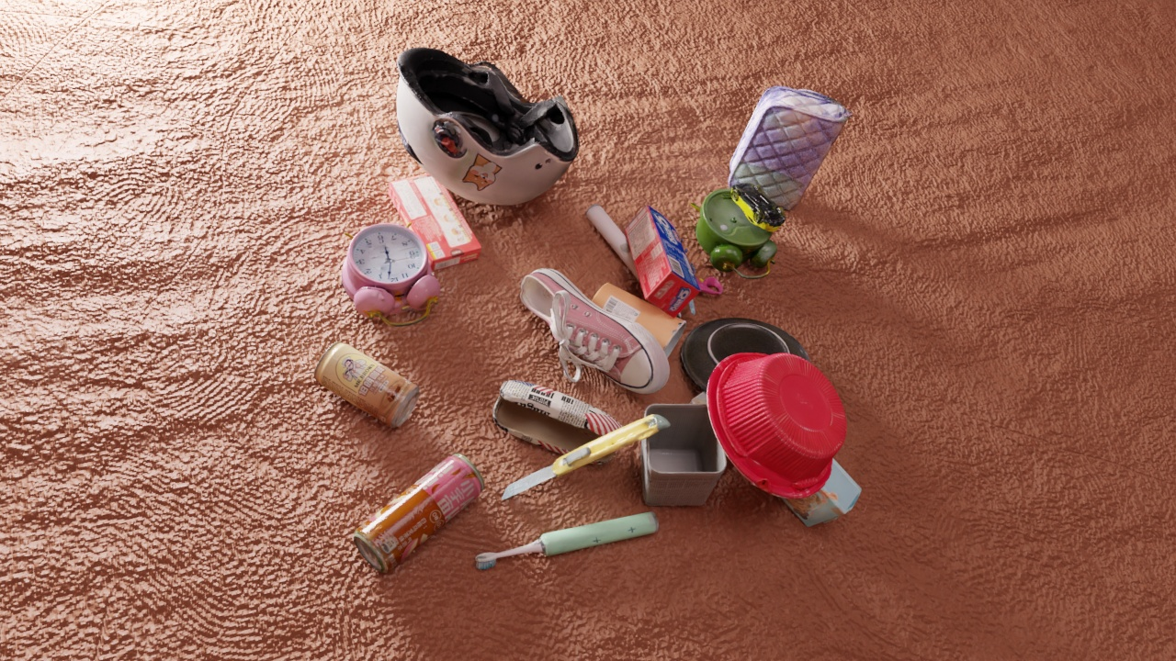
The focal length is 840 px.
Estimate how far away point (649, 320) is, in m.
1.111
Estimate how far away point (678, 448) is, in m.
0.971
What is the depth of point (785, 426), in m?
0.964
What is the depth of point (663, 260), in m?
1.151
